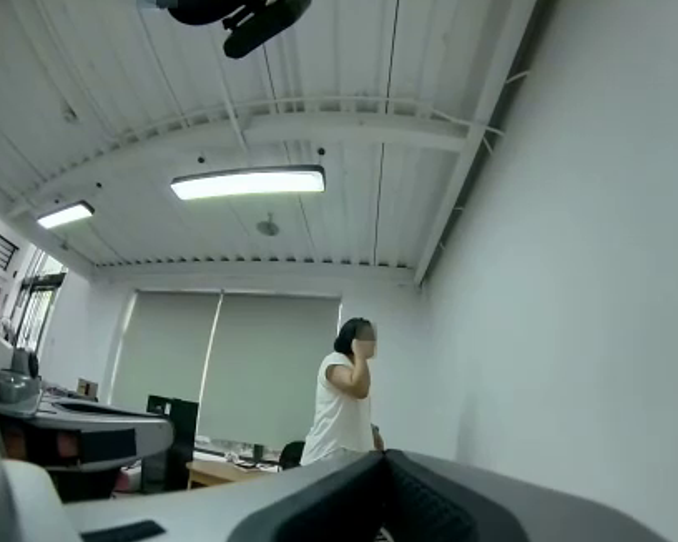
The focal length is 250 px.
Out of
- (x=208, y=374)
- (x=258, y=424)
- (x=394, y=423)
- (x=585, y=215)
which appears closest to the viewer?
(x=585, y=215)

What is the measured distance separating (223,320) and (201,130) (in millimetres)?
2480

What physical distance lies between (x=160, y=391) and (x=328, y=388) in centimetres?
334.3

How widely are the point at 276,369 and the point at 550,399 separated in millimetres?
3014

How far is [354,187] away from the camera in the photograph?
2308 millimetres

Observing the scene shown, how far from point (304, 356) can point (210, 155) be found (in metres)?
2.42

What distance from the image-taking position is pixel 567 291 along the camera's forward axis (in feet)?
2.33

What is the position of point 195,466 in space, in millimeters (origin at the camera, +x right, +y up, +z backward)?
(-1444, -1708, -1795)

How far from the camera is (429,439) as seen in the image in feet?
6.80

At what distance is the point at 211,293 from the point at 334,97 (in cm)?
315.3

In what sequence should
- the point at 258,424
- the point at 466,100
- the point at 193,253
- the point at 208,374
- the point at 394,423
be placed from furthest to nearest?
the point at 193,253 > the point at 208,374 > the point at 258,424 > the point at 394,423 > the point at 466,100

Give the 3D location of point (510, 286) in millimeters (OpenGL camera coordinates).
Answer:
(910, -50, -1150)

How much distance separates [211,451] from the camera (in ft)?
8.65

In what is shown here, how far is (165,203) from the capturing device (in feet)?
8.74

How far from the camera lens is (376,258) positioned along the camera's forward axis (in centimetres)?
327.2

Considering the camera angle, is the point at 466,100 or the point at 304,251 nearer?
the point at 466,100

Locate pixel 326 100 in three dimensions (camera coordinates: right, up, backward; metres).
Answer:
(-0.117, 1.175, -1.656)

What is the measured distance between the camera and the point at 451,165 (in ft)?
6.29

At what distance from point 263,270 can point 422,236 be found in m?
2.19

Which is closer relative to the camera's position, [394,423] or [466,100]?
[466,100]

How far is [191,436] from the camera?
227.9cm

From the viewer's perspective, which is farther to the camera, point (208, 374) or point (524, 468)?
point (208, 374)

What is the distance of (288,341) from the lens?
3.23 metres
